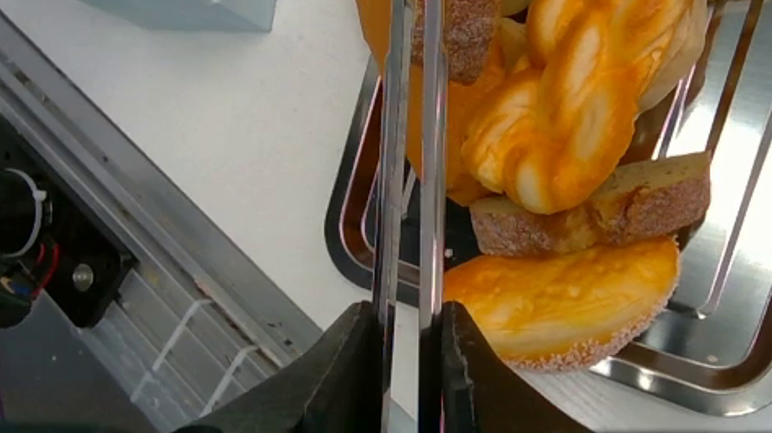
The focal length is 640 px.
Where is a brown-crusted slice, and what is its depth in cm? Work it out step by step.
Location: (649, 199)
Edge pixels: (478, 239), (709, 185)
Size in the image = √((709 − 478)² + (239 − 185)²) = 237 px
Real size ≈ 10.4 cm
Distance = focal length × real size / size in the image = 640 × 10.4 / 237 = 28.1 cm
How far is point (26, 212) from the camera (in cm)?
45.1
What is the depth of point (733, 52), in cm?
31.1
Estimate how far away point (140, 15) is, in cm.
41.9
